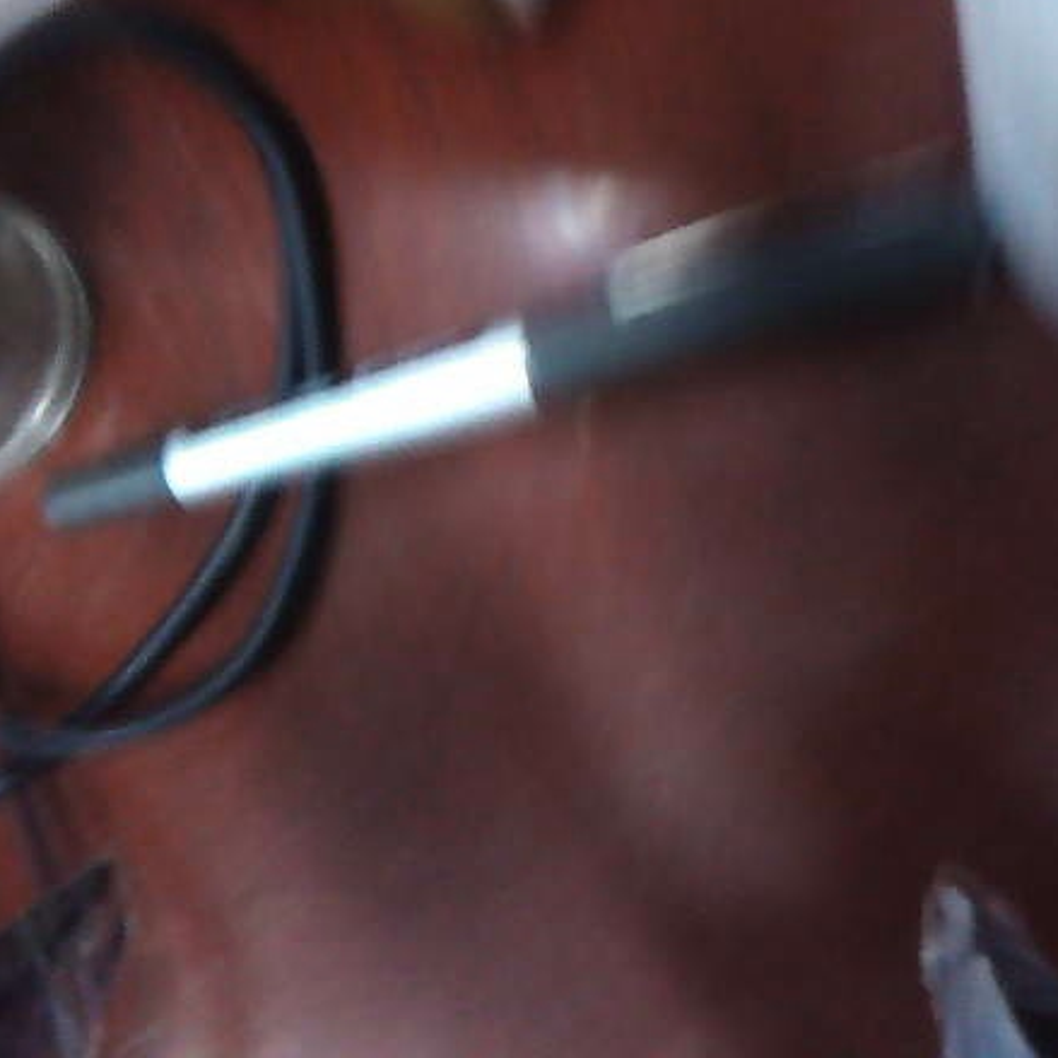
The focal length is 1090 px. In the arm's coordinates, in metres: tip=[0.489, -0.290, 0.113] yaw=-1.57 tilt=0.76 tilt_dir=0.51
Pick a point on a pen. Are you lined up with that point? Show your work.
Pen: pixel (541, 372)
Spot straight below the gripper: (708, 839)
Error right in the picture ≈ -0.021 m
Error up in the picture ≈ 0.058 m
Picture right, in the arm's axes = (cos(yaw), sin(yaw)) = (cos(-1.57), sin(-1.57)) = (0.001, -1.000)
Picture up, in the arm's axes = (-sin(yaw), cos(yaw)) = (1.000, 0.001)
Move = error right × picture right + error up × picture up = -0.021 × (0.001, -1.000) + 0.058 × (1.000, 0.001) = (0.058, 0.021) m
Target = tip + move = (0.489, -0.290) + (0.058, 0.021) = (0.547, -0.269) m
Length of the move = √(0.058² + 0.021²) = 0.062 m
Lined up (within 0.02 m)? 0.062 ≥ 0.02, so no
